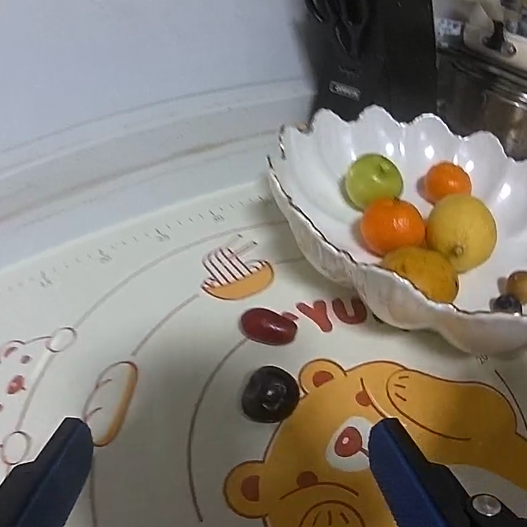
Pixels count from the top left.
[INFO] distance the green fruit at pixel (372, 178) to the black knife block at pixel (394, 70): 18 cm
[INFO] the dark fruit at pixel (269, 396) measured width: 3 cm
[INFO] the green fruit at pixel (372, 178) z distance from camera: 30 cm
